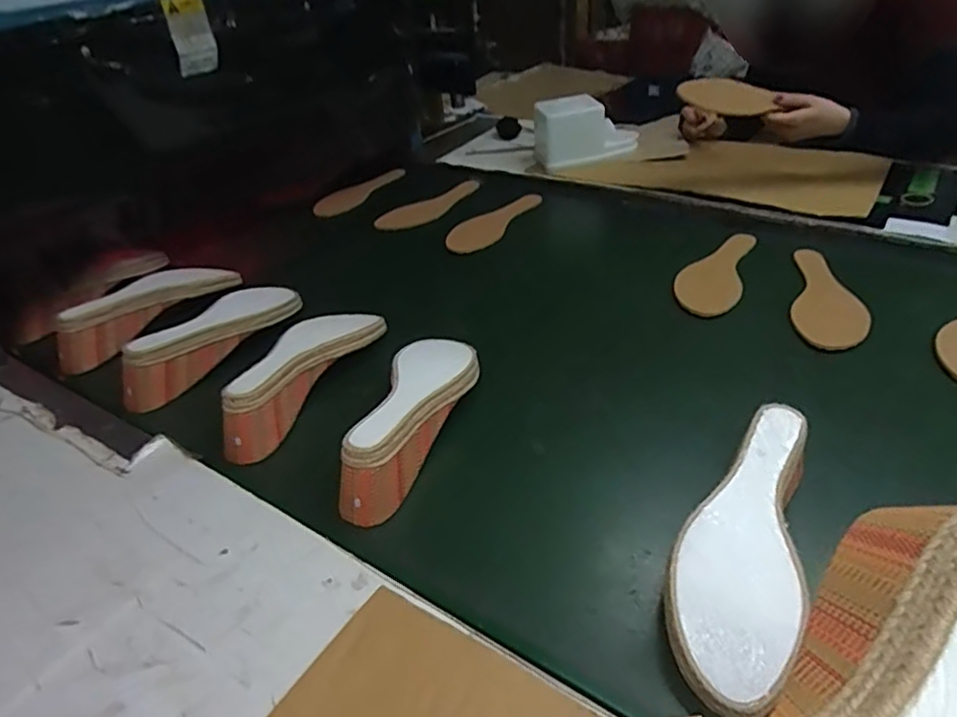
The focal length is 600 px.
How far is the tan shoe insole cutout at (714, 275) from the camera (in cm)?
81.7
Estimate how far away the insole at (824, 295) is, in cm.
74.8
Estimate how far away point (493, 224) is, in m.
1.008
